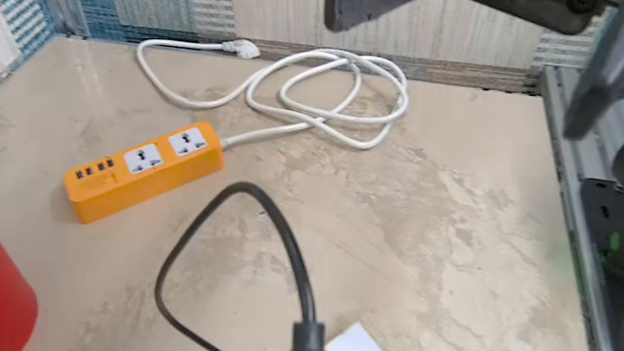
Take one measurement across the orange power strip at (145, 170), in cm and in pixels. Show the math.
Physical size ≈ 15.3 cm
Opposite edges: (70, 199), (219, 144)
Apparent size = √((219 − 70)² + (199 − 144)²) = 159 px
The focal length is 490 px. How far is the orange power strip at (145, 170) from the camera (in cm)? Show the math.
Distance = focal length × physical size ÷ apparent size = 490 × 15.3 ÷ 159 = 47.2 cm
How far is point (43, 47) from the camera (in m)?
0.734
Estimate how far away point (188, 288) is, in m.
0.446
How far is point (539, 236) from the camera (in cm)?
47.9
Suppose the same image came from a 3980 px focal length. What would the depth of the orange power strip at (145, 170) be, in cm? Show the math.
Distance = focal length × physical size ÷ apparent size = 3980 × 15.3 ÷ 159 = 383.0 cm
